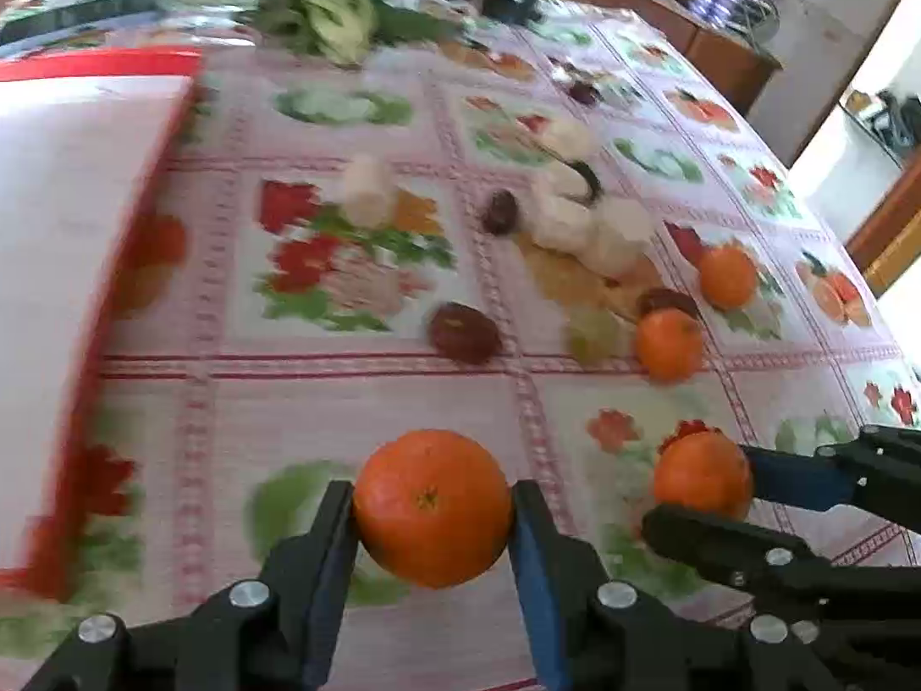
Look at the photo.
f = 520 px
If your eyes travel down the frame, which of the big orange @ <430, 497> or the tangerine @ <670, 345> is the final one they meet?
the big orange
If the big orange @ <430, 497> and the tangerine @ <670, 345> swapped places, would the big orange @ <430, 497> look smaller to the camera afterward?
yes
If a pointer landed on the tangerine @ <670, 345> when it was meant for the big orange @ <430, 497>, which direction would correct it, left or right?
left
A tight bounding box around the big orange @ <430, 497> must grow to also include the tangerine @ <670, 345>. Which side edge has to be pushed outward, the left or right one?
right
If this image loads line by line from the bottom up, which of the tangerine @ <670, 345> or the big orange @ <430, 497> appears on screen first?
the big orange
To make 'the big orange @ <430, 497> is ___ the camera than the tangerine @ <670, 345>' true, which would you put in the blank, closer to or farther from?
closer to
